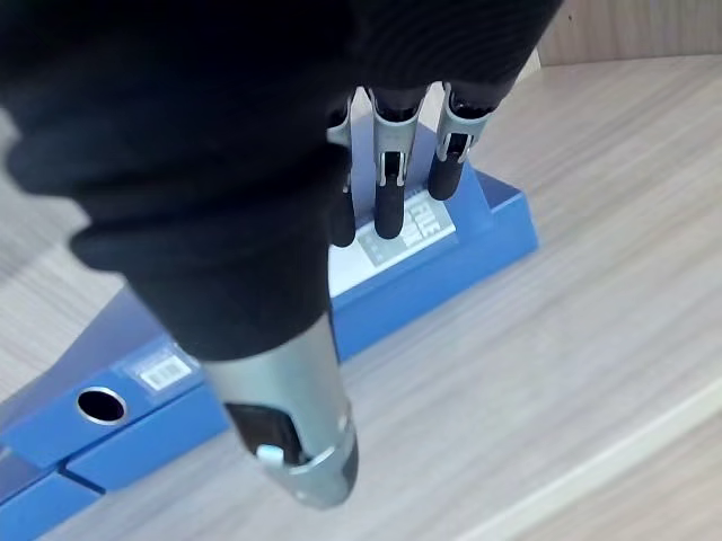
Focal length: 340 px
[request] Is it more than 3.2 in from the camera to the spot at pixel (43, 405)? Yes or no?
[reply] Yes.
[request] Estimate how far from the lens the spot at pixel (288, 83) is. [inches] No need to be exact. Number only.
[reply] 2
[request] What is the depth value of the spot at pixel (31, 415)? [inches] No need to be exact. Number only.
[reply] 8
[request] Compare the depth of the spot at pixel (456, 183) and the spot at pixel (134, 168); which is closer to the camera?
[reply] spot at pixel (134, 168)
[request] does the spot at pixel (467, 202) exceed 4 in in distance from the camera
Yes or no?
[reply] Yes.
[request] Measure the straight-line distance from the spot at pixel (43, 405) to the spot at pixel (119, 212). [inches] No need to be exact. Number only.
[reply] 9
